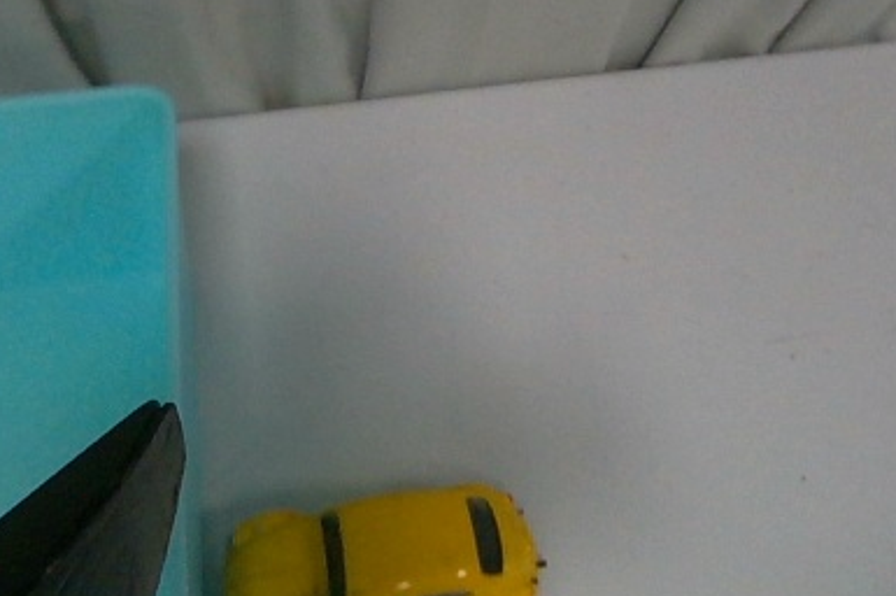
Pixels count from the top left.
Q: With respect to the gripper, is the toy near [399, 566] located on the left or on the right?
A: Left
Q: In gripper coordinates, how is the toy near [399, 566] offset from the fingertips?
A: Left: 2.7 cm, down: 17.1 cm and forward: 11.8 cm
